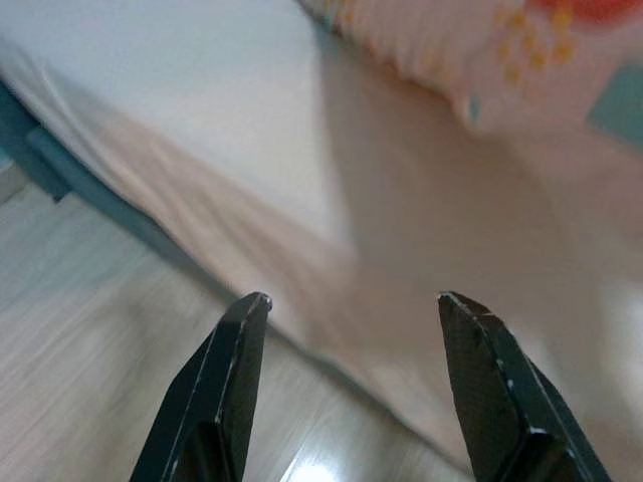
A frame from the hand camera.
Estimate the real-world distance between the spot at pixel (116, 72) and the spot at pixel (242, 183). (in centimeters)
18.9 centimeters.
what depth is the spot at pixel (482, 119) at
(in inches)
15.2 inches.
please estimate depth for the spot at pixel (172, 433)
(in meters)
0.065 meters.
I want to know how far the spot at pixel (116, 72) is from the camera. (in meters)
0.431 meters.
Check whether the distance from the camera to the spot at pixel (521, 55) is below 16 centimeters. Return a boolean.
False
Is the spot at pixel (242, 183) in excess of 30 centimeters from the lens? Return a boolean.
True
